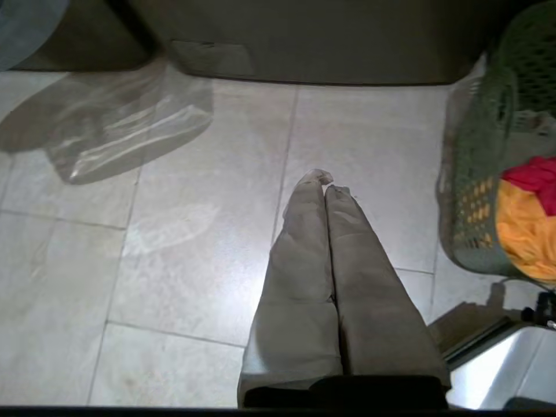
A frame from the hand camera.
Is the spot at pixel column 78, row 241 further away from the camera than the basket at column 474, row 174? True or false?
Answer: True
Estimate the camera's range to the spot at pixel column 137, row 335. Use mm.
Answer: 808 millimeters, roughly.
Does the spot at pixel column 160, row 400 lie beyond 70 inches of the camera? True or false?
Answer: False
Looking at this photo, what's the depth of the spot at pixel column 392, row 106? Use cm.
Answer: 81.6 centimeters.
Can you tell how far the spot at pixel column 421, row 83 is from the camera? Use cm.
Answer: The camera is 79.5 centimeters from the spot at pixel column 421, row 83.
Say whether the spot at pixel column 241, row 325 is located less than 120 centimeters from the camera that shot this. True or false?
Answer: True
